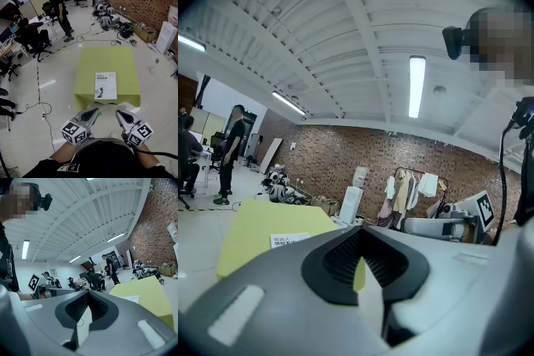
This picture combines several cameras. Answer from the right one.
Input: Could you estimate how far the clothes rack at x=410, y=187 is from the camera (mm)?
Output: It's about 1623 mm away.
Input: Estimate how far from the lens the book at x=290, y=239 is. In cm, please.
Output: It's about 39.7 cm away.
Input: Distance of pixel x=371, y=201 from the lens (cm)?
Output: I'd estimate 245.7 cm.
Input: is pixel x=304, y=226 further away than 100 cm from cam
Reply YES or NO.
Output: NO
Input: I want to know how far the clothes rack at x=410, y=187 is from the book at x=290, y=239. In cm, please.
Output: Best guess: 172.5 cm.
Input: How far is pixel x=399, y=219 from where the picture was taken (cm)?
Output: Estimated at 172.8 cm.
